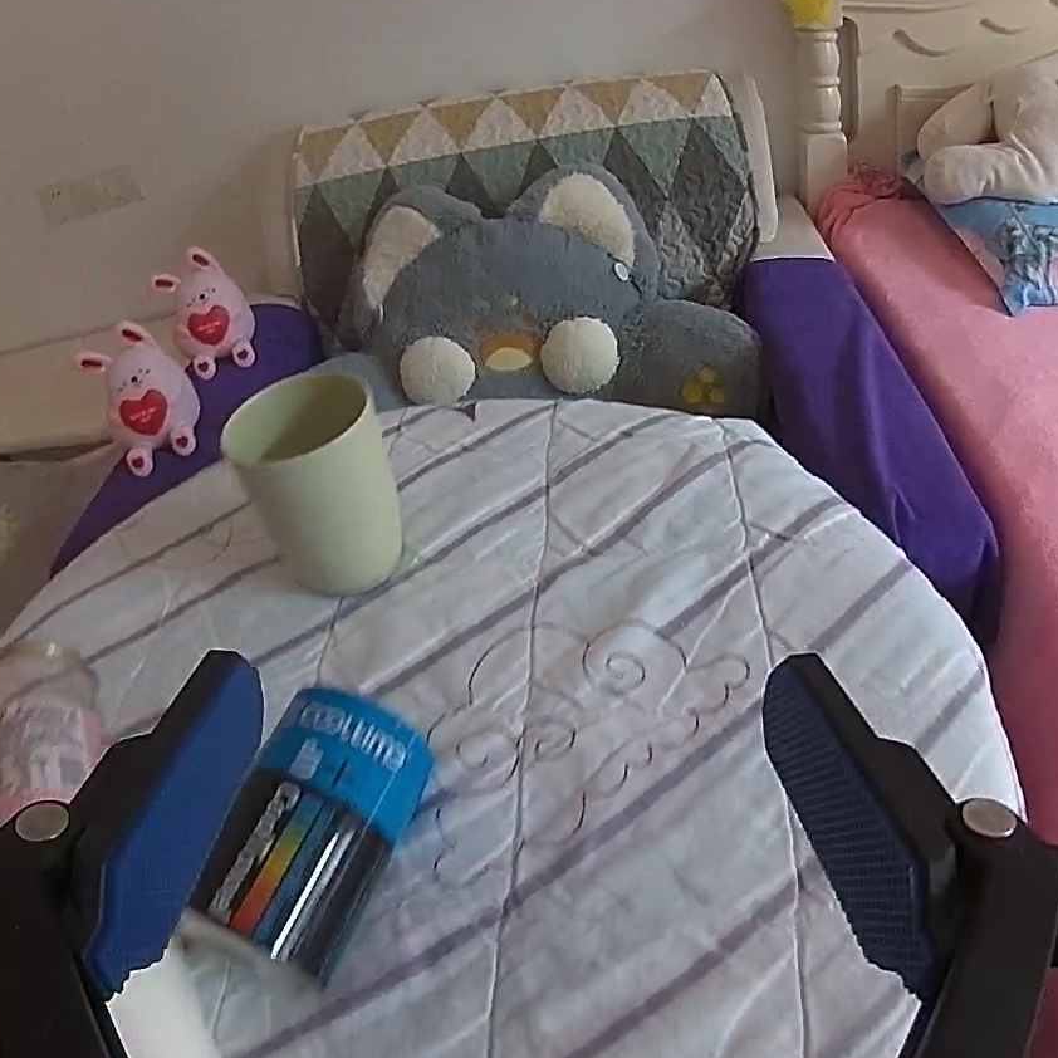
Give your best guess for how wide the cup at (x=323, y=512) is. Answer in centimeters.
7.0 centimetres
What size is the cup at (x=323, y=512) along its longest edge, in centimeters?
11.9 centimetres
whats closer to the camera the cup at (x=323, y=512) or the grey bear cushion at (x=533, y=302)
the cup
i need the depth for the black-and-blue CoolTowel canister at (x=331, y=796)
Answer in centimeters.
25.0 centimetres
